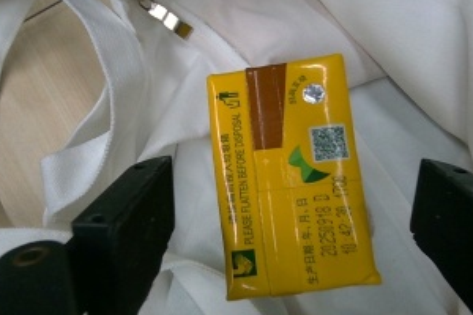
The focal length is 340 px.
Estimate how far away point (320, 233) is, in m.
0.088
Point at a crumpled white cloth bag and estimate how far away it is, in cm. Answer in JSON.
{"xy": [439, 57], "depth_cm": 17.9}
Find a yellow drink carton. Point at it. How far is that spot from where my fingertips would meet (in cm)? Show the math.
Where the fingertips would meet: at (286, 171), depth ≈ 11.2 cm
Yellow drink carton: at (292, 178), depth ≈ 9.0 cm
Forward = object depth - fingertip depth = 9.0 - 11.2 = -2.2 cm
Right of the fingertips ≈ 0.0 cm
Down from the fingertips ≈ 0.1 cm
Distance = sqrt(forward^2 + right^2 + down^2) = sqrt((-2.2)^2 + 0.0^2 + 0.1^2) = 2.2 cm
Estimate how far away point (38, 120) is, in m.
0.206
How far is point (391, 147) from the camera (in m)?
0.204
